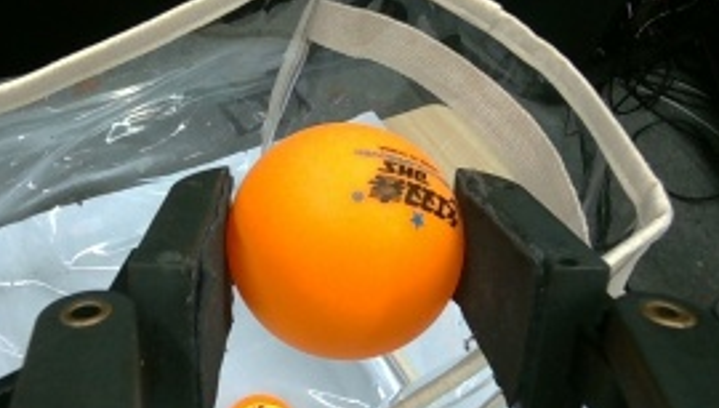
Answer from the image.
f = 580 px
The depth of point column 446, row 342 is 38.0 cm.
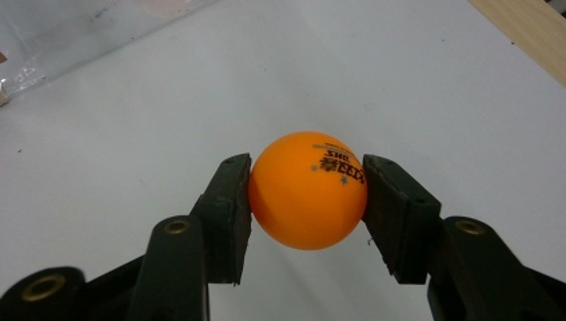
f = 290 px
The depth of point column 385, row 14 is 23.7 cm.
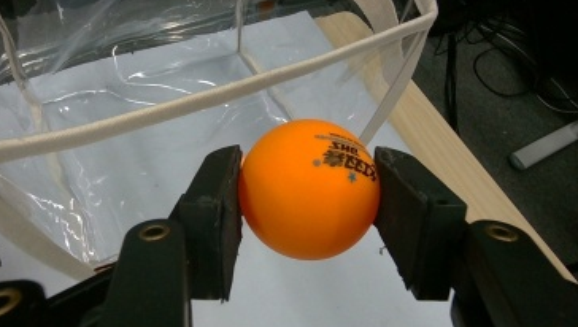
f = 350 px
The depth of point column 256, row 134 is 37.9 cm.
